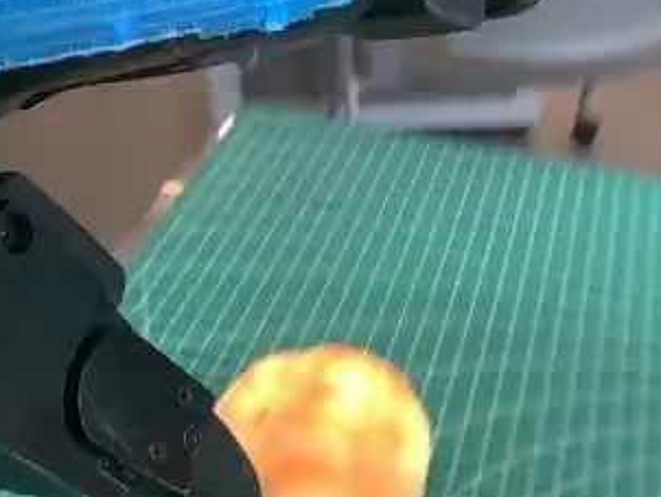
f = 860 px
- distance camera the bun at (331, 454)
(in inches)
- Around 11.1 in.
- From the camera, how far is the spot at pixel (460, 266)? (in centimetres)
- The depth is 40.9 cm.
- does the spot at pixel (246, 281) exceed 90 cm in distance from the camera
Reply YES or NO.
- NO.
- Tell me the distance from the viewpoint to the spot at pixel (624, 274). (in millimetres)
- Its depth is about 402 mm.
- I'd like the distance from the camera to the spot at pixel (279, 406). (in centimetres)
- Roughly 29.4 cm from the viewpoint.
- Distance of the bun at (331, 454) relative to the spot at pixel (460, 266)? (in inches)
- Estimated: 6.0 in.
